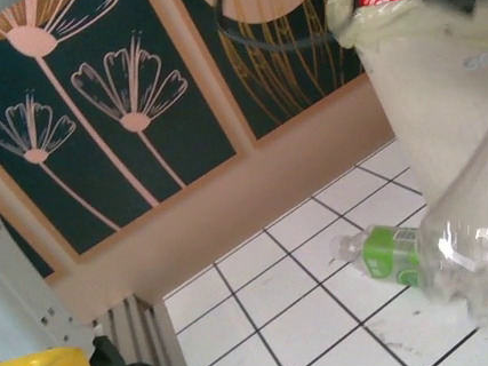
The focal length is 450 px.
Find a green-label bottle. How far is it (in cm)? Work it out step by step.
Pixel: (405, 255)
Opposite edges: (377, 279), (380, 226)
Apparent size = √((380 - 377)² + (279 - 226)²) = 53 px
Actual size ≈ 6.3 cm
Distance from the camera = focal length × actual size / apparent size = 450 × 6.3 / 53 = 53.5 cm
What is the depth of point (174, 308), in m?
0.690
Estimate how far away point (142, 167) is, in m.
0.726
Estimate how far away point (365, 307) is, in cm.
52.5
